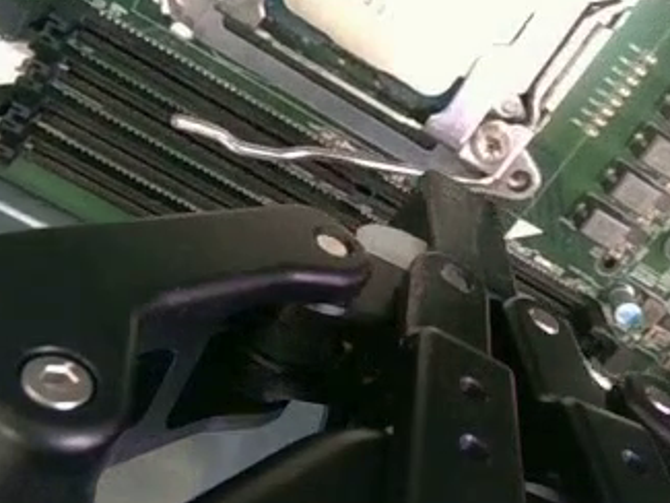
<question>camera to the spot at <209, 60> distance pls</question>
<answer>Close to 17.9 centimetres.</answer>
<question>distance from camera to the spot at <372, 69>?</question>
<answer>Estimated at 17.3 centimetres.</answer>
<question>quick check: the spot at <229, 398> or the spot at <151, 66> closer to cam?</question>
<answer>The spot at <229, 398> is nearer the lens.</answer>
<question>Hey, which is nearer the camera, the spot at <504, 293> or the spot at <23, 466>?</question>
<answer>The spot at <23, 466> sits closer.</answer>
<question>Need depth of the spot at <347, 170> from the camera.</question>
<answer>Around 18.8 centimetres.</answer>
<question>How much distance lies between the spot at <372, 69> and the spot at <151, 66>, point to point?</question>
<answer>The distance is about 4.7 centimetres.</answer>
